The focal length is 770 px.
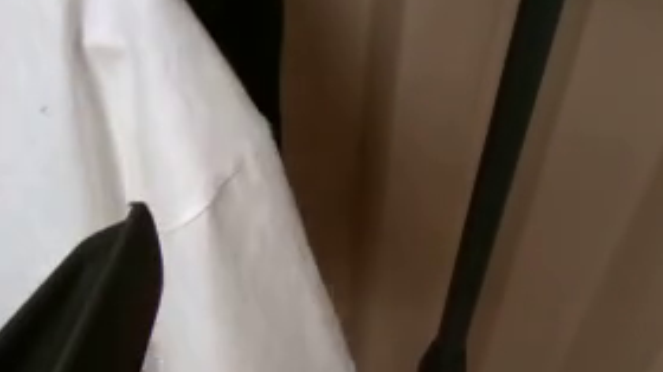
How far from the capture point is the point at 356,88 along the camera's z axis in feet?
3.390

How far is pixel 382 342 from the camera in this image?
1352mm

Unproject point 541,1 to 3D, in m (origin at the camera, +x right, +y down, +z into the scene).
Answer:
(0.070, -0.061, 0.257)

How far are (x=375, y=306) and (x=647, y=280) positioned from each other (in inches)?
19.39

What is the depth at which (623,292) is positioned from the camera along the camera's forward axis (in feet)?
3.274

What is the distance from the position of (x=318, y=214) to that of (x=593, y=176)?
0.460 m

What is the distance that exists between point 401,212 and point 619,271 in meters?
0.325

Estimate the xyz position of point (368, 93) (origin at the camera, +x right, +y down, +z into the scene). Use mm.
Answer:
(51, -120, 1031)

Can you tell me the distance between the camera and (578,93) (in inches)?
34.13

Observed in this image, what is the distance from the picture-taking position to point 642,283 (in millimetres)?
967

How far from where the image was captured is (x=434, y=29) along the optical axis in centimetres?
92.1

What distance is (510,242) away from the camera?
3.432 ft

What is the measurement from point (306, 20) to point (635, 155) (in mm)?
443

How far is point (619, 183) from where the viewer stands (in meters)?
0.907

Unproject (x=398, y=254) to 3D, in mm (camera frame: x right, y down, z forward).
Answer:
(108, 110, 1195)

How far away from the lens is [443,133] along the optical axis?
1011 mm
